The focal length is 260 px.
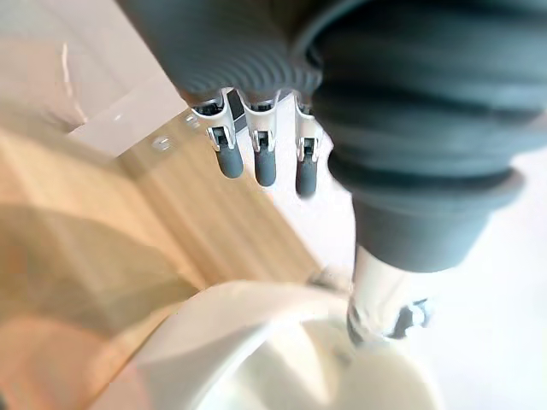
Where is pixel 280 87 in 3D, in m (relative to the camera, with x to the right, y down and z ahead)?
(0.000, -0.035, 0.073)

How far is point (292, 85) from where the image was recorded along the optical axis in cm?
7.0

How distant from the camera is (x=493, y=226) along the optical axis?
9.05 inches

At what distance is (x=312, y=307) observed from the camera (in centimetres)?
7.1

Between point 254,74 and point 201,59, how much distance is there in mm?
14

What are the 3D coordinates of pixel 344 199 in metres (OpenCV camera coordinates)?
(0.054, -0.011, 0.220)

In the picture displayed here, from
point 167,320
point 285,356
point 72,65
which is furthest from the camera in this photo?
point 72,65

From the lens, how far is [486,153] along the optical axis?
49mm

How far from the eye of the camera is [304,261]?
0.540 feet

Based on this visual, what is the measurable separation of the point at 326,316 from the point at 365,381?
0.300 feet

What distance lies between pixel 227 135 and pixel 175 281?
0.08 m

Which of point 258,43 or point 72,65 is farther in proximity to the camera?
point 72,65

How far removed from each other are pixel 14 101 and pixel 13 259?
0.777 feet

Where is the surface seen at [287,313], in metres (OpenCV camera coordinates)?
(0.002, 0.027, 0.070)

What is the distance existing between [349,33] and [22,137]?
0.508 ft

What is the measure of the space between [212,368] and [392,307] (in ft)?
0.16

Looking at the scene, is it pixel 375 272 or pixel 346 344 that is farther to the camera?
pixel 346 344

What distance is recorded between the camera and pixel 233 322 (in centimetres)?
7.2

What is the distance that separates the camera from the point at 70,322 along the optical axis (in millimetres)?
75

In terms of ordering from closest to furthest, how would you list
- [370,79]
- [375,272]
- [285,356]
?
[370,79]
[375,272]
[285,356]

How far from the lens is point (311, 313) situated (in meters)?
0.07

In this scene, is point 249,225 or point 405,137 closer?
point 405,137

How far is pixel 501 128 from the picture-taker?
0.149 ft
